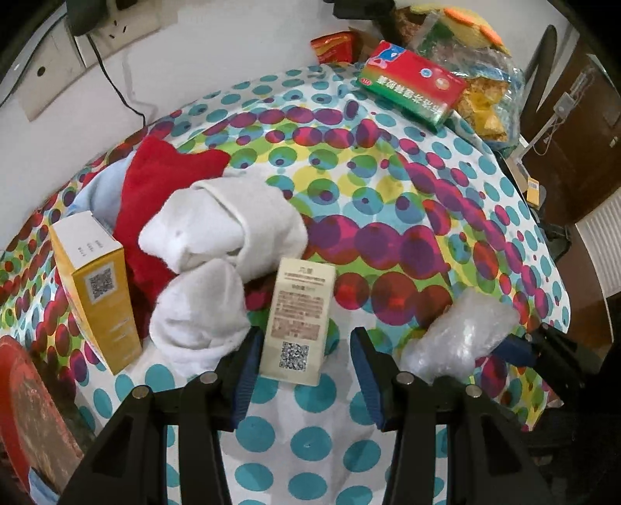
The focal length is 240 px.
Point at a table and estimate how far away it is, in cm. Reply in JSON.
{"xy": [303, 427], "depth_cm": 11.9}
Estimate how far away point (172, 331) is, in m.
0.085
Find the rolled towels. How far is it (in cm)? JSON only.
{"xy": [217, 252], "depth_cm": 9.4}
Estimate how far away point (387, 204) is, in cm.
16.8
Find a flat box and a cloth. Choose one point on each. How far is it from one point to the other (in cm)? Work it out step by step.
Flat box: at (299, 318), depth: about 11.3 cm
Cloth: at (155, 194), depth: about 10.7 cm
Gap in the image plane: about 10.3 cm
Depth gap = 11.3 - 10.7 = 0.6 cm
Straight-line distance = sqrt(gap in the image plane^2 + depth gap^2) = sqrt(10.3^2 + 0.6^2) = 10.3 cm
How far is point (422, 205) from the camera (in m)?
0.152
